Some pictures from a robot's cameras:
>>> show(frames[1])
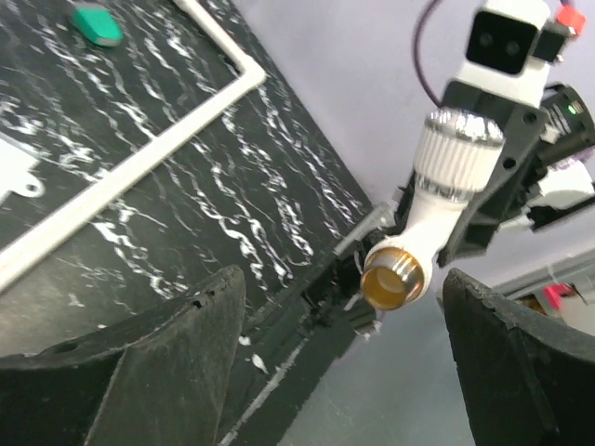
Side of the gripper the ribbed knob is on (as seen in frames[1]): right
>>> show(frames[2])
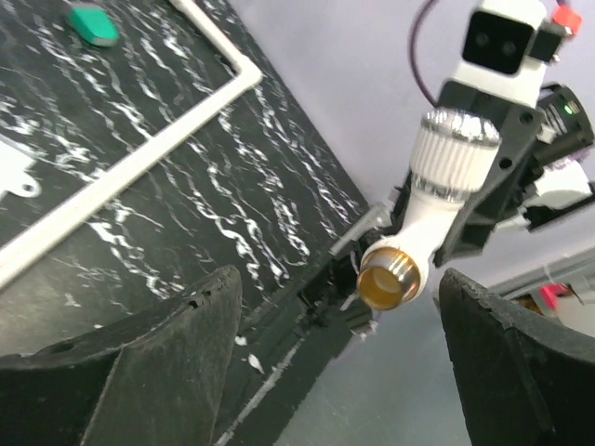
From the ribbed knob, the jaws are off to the left as seen in the photo.
